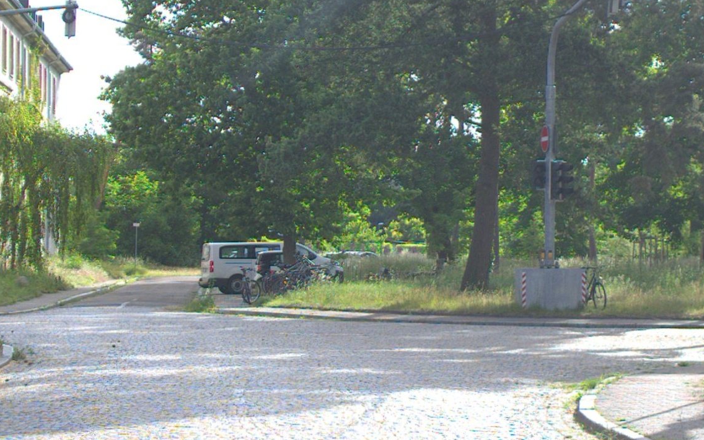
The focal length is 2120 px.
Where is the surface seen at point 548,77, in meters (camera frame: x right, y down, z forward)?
(4.86, -3.53, 53.02)

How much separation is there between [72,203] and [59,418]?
58.2 m

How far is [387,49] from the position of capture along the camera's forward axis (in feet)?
180

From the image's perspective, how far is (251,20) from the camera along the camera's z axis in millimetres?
66699

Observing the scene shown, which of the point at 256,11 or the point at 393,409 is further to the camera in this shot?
the point at 256,11

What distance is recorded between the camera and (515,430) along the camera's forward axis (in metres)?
19.1

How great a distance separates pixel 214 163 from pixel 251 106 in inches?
102

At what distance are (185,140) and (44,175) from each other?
36.6 feet

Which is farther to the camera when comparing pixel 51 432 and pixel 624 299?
pixel 624 299

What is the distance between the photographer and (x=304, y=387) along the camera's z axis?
928 inches

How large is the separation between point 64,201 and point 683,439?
61566 millimetres

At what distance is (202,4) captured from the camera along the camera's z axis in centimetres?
6854

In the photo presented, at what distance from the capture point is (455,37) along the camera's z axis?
2042 inches

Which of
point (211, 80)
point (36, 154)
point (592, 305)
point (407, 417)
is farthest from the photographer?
point (36, 154)

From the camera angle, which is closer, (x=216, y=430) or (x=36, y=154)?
(x=216, y=430)

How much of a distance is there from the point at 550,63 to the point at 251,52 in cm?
1673

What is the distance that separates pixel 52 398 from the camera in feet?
74.3

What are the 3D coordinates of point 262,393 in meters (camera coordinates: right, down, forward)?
(-0.96, 1.85, 22.74)

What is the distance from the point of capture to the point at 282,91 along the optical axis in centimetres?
6722

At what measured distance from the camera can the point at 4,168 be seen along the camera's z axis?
260 feet

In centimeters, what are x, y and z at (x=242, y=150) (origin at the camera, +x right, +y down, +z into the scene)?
(-343, -214, 6625)

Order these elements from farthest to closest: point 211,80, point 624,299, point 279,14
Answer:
1. point 279,14
2. point 211,80
3. point 624,299

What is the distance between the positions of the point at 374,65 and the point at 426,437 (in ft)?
118
